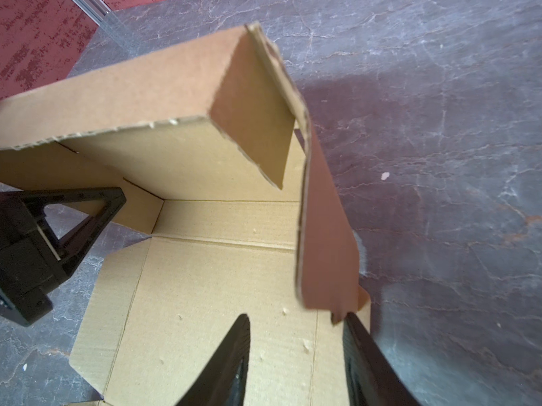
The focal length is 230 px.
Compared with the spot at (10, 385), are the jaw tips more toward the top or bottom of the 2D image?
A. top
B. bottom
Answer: A. top
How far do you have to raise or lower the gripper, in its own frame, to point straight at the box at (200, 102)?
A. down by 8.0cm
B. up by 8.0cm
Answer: B. up by 8.0cm
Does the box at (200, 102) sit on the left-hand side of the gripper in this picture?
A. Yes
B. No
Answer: A. Yes
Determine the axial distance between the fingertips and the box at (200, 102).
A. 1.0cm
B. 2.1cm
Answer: B. 2.1cm
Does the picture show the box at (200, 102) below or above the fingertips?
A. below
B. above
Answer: B. above
